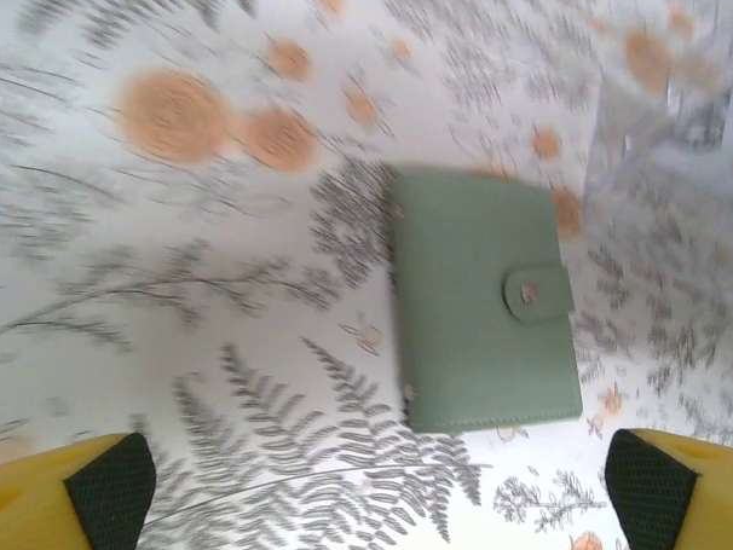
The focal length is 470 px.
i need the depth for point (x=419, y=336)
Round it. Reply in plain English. 0.19 m, roughly.
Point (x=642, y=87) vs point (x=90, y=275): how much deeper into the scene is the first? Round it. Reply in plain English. It's 0.13 m farther away.
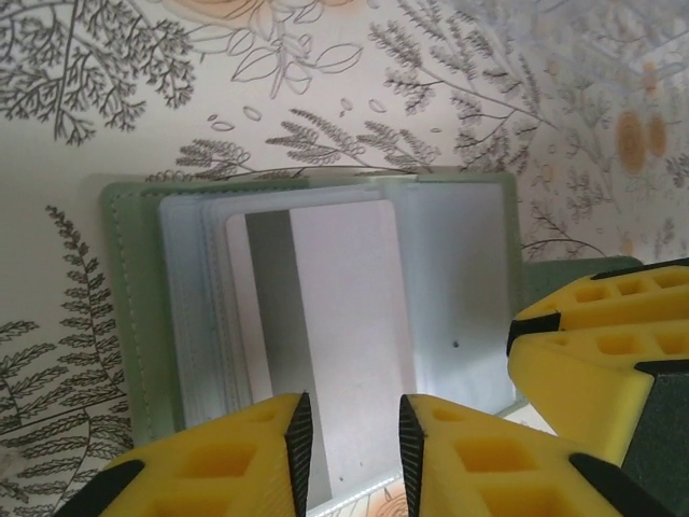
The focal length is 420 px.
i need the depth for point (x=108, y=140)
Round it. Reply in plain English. 0.10 m, roughly.
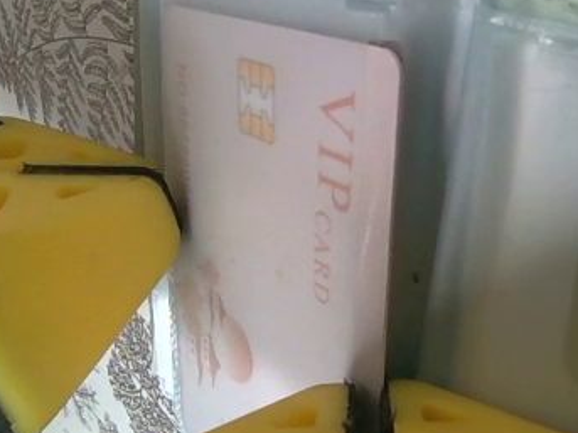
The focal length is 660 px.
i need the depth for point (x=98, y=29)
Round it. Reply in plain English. 0.16 m, roughly.
